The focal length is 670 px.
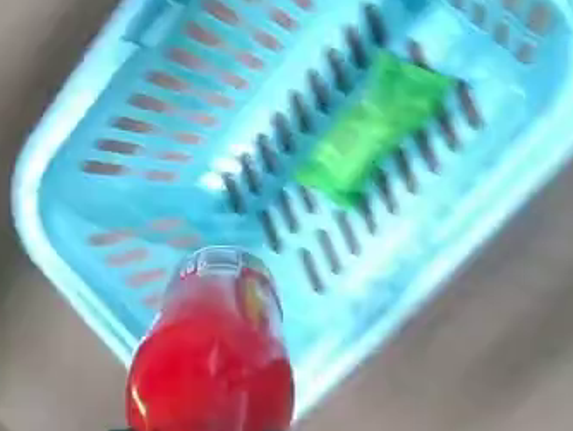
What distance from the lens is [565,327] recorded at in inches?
19.22

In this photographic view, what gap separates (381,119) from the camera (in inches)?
19.07

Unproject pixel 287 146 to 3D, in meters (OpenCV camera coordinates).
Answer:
(0.000, -0.056, 0.546)

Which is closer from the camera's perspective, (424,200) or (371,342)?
(371,342)

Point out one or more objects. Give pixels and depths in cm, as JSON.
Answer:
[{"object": "cola", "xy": [210, 368], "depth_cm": 17.2}]

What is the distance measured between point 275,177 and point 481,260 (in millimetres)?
173

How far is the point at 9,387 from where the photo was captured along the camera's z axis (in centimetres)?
65.3

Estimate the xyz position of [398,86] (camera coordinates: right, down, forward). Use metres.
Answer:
(0.080, -0.092, 0.487)

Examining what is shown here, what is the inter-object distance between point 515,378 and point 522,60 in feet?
0.75

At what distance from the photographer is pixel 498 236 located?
1.641ft

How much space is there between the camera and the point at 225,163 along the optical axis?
56.2cm

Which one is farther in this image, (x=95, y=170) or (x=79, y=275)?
(x=95, y=170)

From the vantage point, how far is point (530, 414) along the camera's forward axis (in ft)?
1.63

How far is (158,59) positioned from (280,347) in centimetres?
27.2

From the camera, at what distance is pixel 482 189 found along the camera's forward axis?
13.30 inches

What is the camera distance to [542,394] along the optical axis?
49.4 centimetres

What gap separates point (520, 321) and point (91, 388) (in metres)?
0.39

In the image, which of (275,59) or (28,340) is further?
(28,340)
